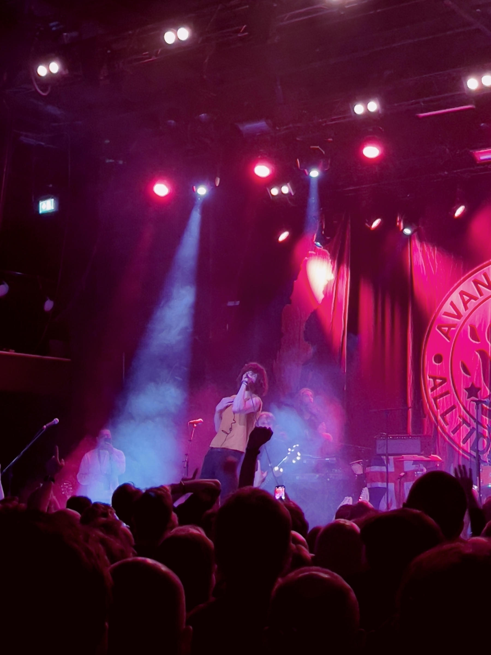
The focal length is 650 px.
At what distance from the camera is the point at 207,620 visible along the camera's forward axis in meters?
1.56

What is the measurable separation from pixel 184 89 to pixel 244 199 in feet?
9.72

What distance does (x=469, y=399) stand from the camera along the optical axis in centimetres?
945

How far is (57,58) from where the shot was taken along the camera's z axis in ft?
23.9

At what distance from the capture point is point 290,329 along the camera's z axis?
10.8 meters

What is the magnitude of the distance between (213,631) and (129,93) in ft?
25.2

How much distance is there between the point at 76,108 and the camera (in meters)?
8.71

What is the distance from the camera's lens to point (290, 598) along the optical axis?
1.36m

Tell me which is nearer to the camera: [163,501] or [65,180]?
[163,501]

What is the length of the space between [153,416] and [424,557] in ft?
32.9

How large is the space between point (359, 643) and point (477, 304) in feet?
29.9

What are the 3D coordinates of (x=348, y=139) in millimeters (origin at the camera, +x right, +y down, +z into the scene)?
(1413, -2587, 8977)

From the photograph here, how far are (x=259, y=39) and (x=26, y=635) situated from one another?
266 inches

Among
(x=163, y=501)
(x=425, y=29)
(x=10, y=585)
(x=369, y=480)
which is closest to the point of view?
(x=10, y=585)

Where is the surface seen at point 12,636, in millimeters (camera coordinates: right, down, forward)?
(-312, 414, 876)

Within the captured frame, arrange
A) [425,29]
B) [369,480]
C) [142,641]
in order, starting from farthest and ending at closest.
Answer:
[369,480] > [425,29] > [142,641]

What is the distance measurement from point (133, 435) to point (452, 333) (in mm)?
5353

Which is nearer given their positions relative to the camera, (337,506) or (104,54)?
(104,54)

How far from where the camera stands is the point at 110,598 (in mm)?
980

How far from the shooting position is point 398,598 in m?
1.05

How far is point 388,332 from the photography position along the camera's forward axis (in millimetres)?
10273

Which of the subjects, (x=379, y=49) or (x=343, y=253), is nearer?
(x=379, y=49)

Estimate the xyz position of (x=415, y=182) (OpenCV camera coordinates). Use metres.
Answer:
(2.62, -2.23, 10.06)
